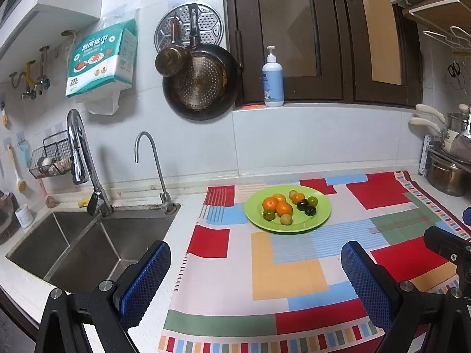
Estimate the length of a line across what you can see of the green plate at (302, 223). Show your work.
Actual span: about 21.6 cm
Opposite edges: (244, 211), (330, 206)
Apparent span = sqrt((330 - 244)^2 + (211 - 206)^2) = 86 px
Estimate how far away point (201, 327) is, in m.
0.25
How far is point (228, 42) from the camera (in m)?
0.50
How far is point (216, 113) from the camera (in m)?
0.55
